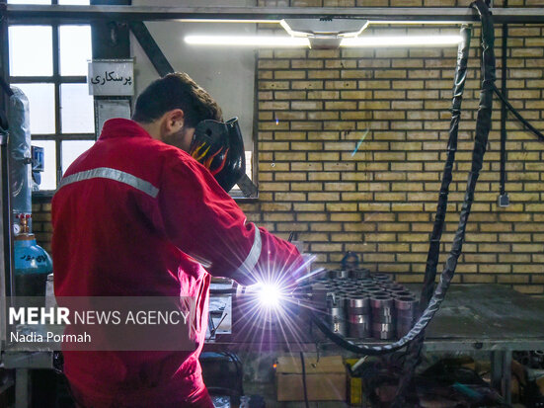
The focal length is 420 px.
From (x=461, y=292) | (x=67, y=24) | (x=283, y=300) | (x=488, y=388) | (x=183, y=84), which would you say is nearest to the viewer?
(x=183, y=84)

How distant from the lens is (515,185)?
3969 millimetres

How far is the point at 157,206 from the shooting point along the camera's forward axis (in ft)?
4.46

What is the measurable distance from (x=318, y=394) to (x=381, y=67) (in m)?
2.98

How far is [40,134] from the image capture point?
4402 mm

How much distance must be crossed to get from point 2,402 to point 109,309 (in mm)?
1751

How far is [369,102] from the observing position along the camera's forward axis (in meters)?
4.04

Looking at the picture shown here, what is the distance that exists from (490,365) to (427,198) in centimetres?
157

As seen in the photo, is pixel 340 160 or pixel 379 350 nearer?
pixel 379 350

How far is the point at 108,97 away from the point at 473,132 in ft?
11.5

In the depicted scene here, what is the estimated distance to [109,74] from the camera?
3.90 metres

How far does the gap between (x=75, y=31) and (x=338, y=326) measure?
4.01m

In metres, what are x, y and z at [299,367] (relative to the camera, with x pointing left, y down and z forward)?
(-0.20, 1.19, 3.02)

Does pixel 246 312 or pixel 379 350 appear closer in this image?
pixel 379 350

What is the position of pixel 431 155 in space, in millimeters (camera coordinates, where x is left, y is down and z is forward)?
(-1566, -474, 4028)

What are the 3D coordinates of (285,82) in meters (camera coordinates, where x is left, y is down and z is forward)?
(-0.14, -1.19, 4.05)

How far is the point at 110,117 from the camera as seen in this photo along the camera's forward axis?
389 cm

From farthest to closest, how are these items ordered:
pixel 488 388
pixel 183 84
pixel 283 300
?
1. pixel 488 388
2. pixel 283 300
3. pixel 183 84

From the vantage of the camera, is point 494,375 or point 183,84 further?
point 494,375

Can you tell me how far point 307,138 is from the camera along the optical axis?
407cm

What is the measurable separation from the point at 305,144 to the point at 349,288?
5.79 feet

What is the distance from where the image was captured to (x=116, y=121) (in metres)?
1.58

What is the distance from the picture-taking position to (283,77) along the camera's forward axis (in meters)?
4.05
